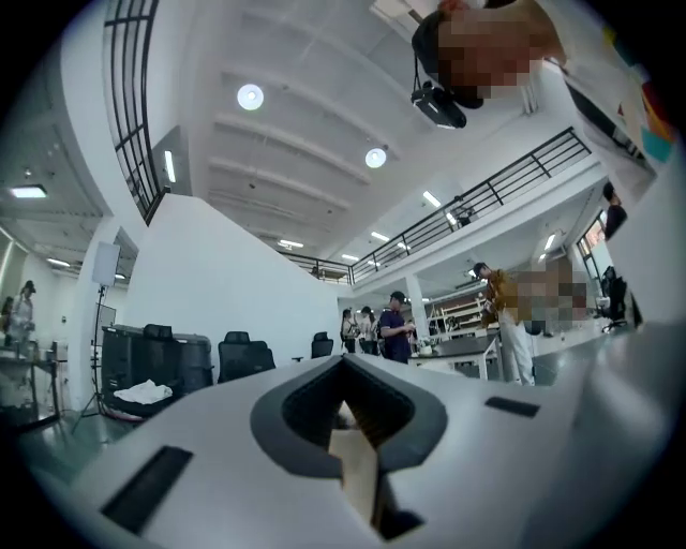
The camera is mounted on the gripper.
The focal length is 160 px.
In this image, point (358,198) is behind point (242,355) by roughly 15.5 feet.
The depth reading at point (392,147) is 14.6 feet.
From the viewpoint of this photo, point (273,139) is 12.9 feet away.
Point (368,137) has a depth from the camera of 13.9 feet.
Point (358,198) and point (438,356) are 22.0 feet apart.
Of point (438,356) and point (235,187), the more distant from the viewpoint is point (235,187).
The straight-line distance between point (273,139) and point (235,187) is 7.8 feet.
